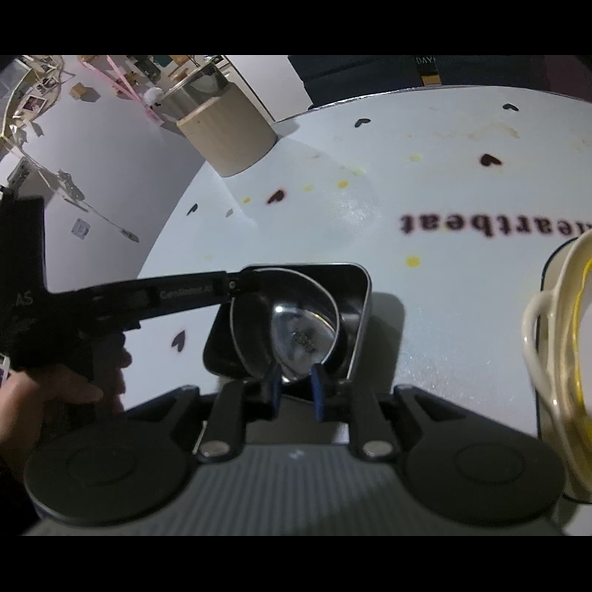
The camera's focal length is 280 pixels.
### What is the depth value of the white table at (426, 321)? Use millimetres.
That's 201mm.

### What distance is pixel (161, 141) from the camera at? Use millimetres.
Somewhere near 861mm.

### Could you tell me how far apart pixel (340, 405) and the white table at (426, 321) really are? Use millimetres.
About 146mm.

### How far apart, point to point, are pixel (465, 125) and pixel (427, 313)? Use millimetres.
Just about 296mm.

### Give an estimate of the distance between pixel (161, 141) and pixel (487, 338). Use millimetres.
1223mm

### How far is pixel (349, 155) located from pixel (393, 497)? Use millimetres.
The distance is about 396mm.

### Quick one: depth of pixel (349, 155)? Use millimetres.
About 339mm.

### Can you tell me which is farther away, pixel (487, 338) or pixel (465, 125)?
Pixel (465, 125).

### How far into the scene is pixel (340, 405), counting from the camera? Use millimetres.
The depth is 87mm.

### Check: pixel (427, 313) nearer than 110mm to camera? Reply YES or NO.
NO.

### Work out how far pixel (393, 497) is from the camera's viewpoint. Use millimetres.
Pixel (393, 497) sits about 41mm away.

